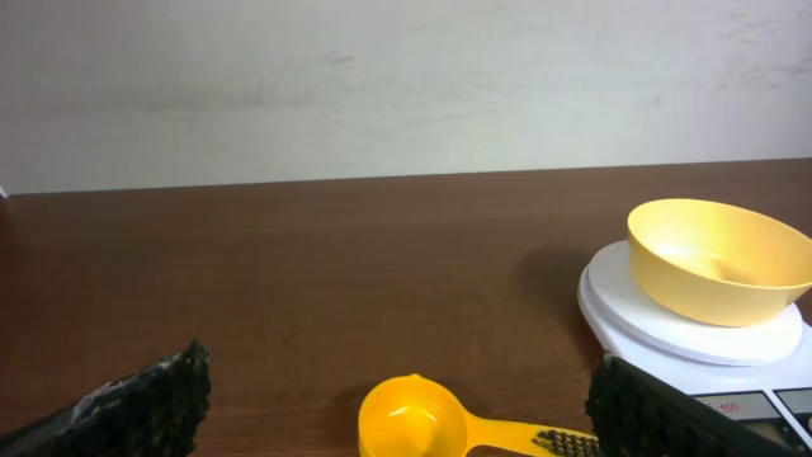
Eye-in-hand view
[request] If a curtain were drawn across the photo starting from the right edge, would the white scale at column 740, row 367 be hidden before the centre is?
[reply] yes
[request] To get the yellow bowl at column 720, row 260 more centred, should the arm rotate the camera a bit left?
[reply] no
